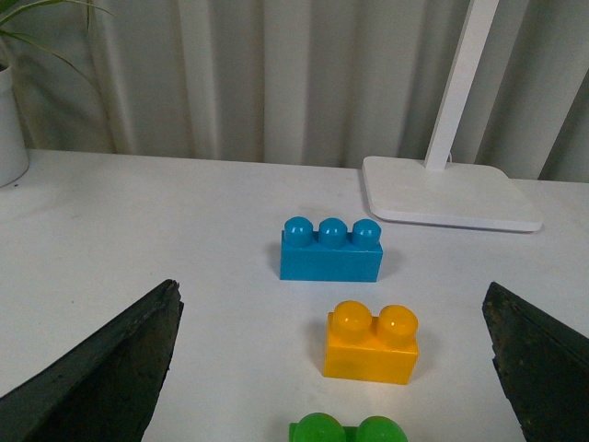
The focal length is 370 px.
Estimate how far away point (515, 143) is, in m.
0.601
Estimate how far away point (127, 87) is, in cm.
56.9
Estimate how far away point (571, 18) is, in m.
0.494
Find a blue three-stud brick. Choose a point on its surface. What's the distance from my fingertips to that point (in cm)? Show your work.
Where the fingertips would meet: pixel (331, 293), depth: about 10.2 cm
Blue three-stud brick: pixel (329, 253), depth: about 33.9 cm
Forward = object depth - fingertip depth = 33.9 - 10.2 = 23.7 cm
Right of the fingertips: about 2.3 cm
Down from the fingertips: about 0.7 cm
Straight-line distance = sqrt(forward^2 + right^2 + down^2) = sqrt(23.7^2 + 2.3^2 + 0.7^2) = 23.8 cm
